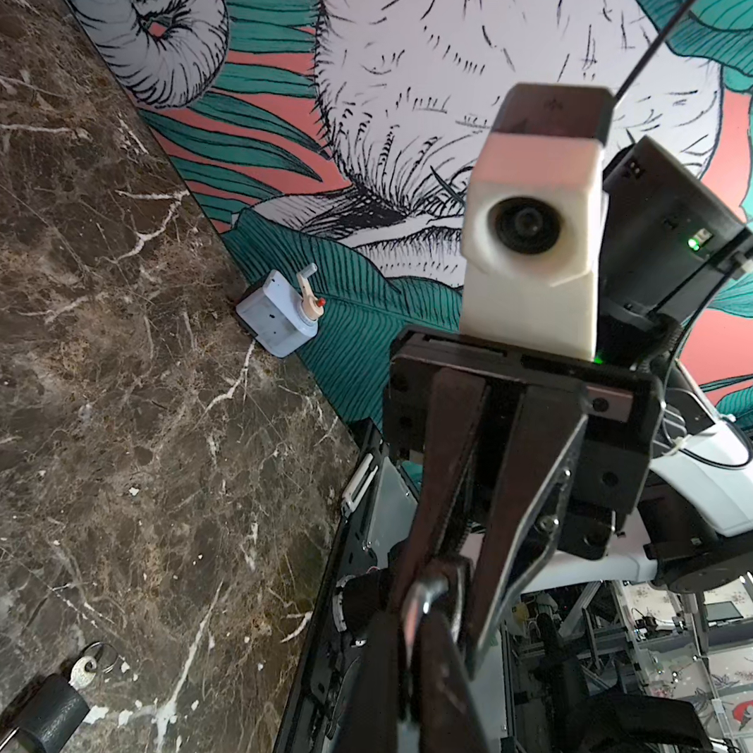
In my own camera frame, to point at the key at pixel 83,668 I have to go down.
The left-right offset of the key at pixel 83,668 with respect to the end effector is 0.200 meters to the left.
Moving straight along its axis, the tool tip reaches the level of the key at pixel 83,668 after 0.128 meters.
